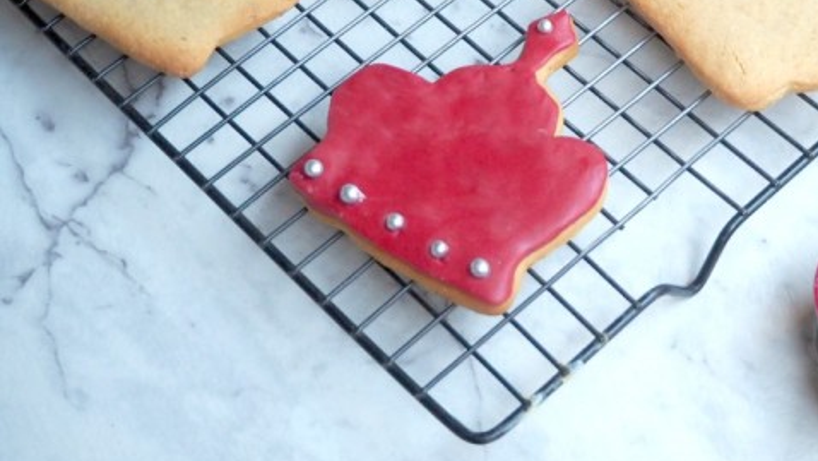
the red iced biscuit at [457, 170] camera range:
62.6 centimetres
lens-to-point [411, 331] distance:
62.3 centimetres
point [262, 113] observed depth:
65.6 centimetres
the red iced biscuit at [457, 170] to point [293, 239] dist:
4.8 centimetres
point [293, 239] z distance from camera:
63.8 centimetres
